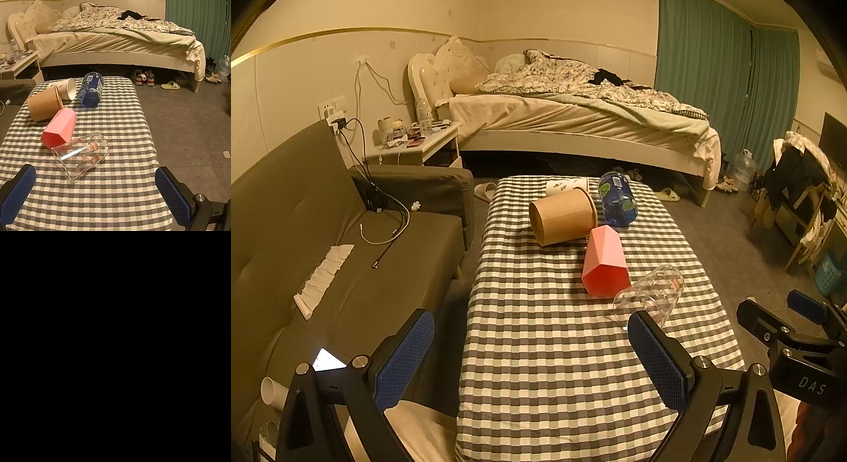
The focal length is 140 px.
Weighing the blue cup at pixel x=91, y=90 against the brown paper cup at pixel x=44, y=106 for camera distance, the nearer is the brown paper cup.
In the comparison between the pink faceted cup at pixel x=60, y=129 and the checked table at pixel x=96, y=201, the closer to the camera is the checked table.
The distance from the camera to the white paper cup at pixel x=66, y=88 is 0.397 m.
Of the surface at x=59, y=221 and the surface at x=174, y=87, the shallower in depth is the surface at x=59, y=221.
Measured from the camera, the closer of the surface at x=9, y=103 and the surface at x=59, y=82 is the surface at x=59, y=82.
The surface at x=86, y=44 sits 1.258 m from the camera.
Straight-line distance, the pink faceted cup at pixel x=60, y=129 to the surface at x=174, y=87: 1.518 m.
